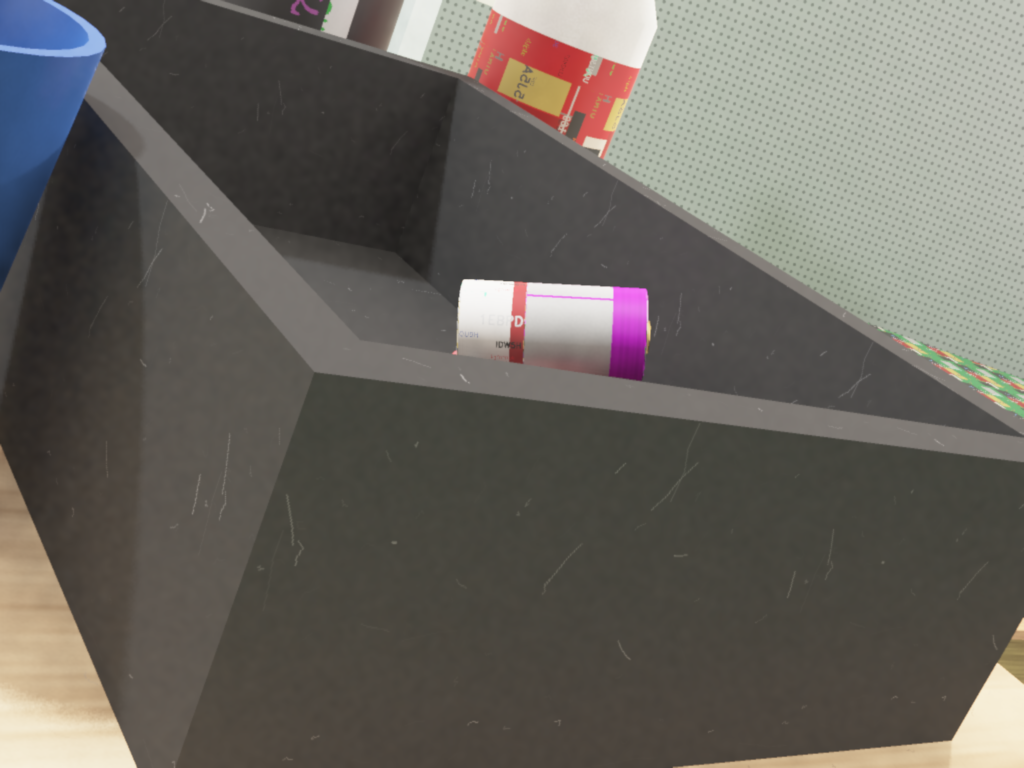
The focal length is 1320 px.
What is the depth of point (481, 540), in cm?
20.2
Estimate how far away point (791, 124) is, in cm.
391.9
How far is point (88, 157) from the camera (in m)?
0.25
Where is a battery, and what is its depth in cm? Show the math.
Location: (556, 326)
Edge pixels: (458, 320), (649, 335)
Span in pixels = sqrt((649 - 458)^2 + (335 - 320)^2) = 192 px
Actual span: about 5.0 cm
Depth = focal length * actual span / span in pixels = 1320 * 5.0 / 192 = 34.4 cm
